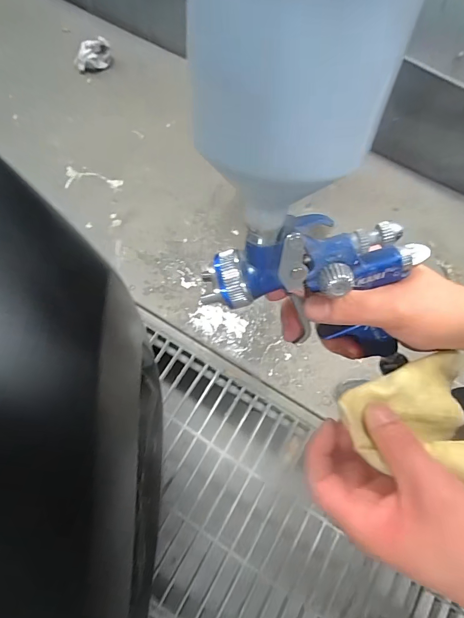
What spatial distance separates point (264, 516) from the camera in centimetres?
89.7

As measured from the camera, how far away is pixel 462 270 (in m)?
1.171

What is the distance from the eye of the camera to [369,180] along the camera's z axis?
44.15 inches

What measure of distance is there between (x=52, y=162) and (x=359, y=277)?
1305 mm

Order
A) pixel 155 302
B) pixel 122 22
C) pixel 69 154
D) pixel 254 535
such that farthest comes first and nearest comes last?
1. pixel 122 22
2. pixel 69 154
3. pixel 155 302
4. pixel 254 535

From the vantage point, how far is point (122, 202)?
117.0cm

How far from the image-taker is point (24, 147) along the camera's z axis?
1246mm

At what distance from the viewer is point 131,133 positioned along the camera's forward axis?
1.301 m

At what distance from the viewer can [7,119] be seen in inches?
50.04

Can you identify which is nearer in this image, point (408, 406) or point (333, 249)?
point (333, 249)

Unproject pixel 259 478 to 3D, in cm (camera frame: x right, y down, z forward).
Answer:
(7.3, 44.7, 92.3)

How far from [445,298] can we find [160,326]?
0.875 meters

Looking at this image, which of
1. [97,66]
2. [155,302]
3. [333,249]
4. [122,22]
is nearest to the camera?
[333,249]

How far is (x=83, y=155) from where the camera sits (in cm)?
123.6

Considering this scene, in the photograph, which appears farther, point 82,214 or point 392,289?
point 82,214

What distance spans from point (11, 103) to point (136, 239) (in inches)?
28.48

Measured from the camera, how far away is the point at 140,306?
1039mm

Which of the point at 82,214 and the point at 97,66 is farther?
the point at 97,66

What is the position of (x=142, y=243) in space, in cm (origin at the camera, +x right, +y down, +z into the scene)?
(-28.6, -21.1, 112.6)

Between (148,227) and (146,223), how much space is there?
0.016m

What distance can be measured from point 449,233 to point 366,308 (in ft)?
3.821

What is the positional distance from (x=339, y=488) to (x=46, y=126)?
57.47 inches

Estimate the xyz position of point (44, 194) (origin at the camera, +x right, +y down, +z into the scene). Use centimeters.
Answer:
(-62.2, -38.0, 116.8)
